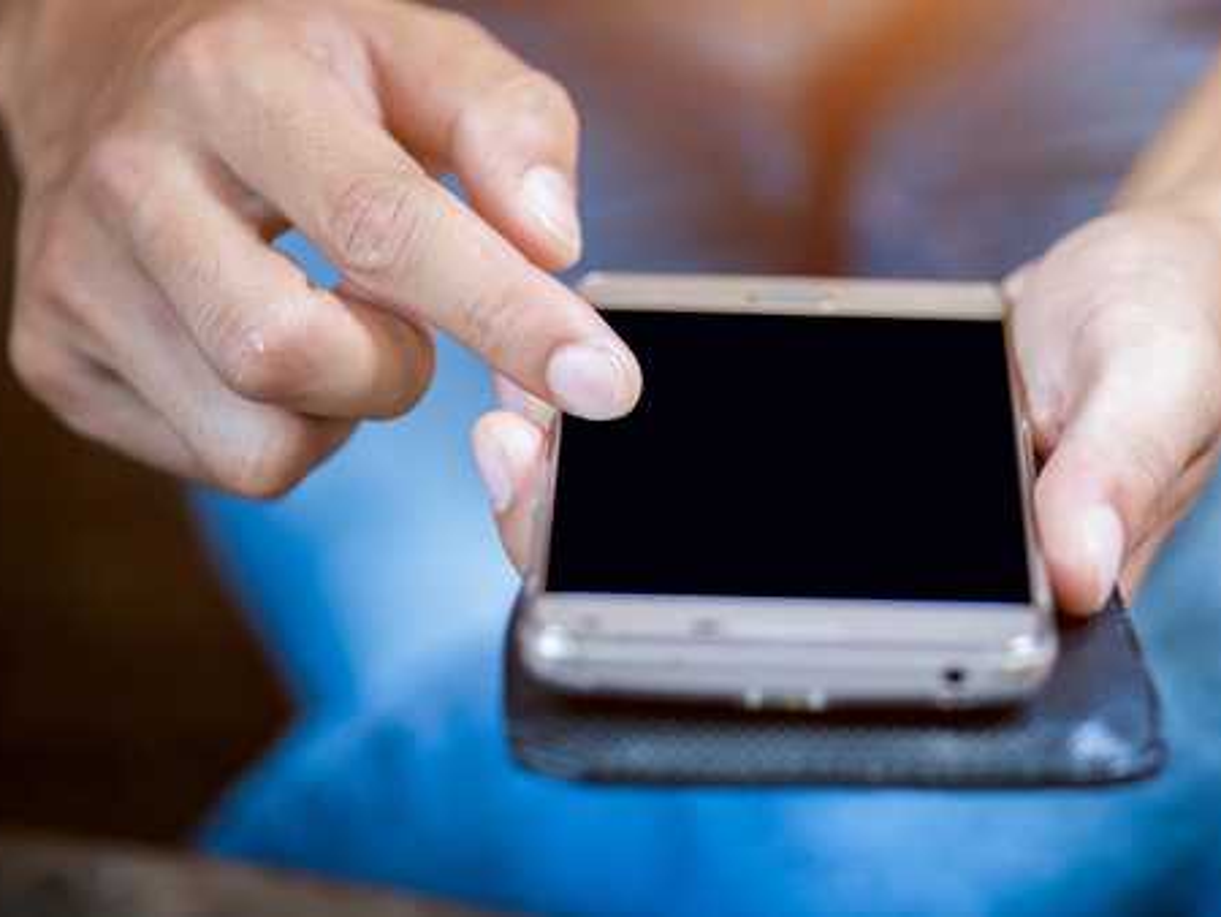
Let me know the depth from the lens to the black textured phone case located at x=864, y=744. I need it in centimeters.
41.0 cm.

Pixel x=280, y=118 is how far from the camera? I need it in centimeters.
46.9 cm.

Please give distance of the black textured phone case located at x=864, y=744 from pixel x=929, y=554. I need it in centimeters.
3.2 cm.

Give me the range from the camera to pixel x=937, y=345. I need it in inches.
18.5 in.

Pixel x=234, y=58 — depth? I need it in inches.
18.9 in.

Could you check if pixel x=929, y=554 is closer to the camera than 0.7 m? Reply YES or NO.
YES.

